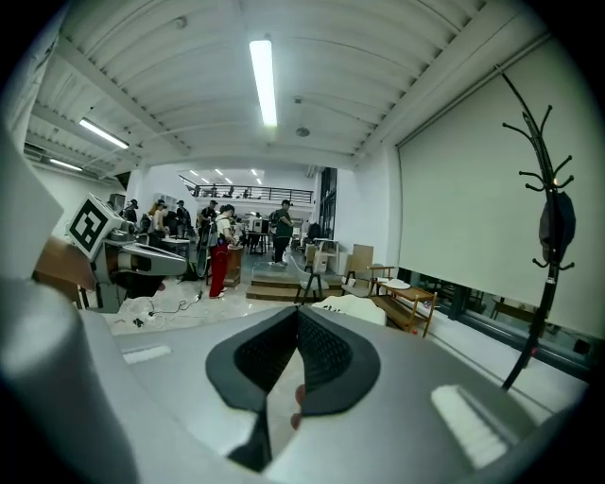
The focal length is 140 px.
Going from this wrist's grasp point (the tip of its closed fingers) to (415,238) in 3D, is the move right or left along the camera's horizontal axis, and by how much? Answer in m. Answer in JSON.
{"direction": "right", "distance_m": 1.492}

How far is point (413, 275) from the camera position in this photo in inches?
70.35

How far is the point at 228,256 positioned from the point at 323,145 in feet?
9.220

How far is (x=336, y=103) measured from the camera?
1.554 m

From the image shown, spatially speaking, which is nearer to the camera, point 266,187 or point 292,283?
point 292,283

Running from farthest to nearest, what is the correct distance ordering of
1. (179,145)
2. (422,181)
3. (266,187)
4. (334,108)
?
(266,187), (179,145), (334,108), (422,181)

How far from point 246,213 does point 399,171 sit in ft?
14.792

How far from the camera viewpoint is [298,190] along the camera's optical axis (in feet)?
16.209

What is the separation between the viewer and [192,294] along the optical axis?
193.3 centimetres

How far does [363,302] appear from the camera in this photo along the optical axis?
140.8 centimetres

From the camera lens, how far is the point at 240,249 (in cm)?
271.7

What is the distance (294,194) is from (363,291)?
403.9 cm

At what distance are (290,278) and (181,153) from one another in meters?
3.805

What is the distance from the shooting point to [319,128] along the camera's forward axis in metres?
2.122

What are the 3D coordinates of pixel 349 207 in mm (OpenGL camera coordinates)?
(1222, 630, -3220)

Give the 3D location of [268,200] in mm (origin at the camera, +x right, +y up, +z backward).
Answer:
(-993, 1167, -4872)

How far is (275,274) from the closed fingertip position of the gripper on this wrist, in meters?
2.962

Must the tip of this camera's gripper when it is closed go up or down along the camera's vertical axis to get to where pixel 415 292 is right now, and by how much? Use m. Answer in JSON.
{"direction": "down", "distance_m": 0.463}

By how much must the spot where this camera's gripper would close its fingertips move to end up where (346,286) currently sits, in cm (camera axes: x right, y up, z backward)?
(68.7, -67.9, -174.8)

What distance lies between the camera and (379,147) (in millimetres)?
1996

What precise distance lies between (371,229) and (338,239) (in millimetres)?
1583

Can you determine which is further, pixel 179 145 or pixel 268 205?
pixel 268 205

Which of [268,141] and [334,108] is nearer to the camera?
[334,108]

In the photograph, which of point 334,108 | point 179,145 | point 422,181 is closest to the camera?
point 422,181

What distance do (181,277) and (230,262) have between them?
1.147m

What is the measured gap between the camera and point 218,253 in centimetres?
206.9

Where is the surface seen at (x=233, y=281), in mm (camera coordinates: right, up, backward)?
(-1204, -895, -2513)
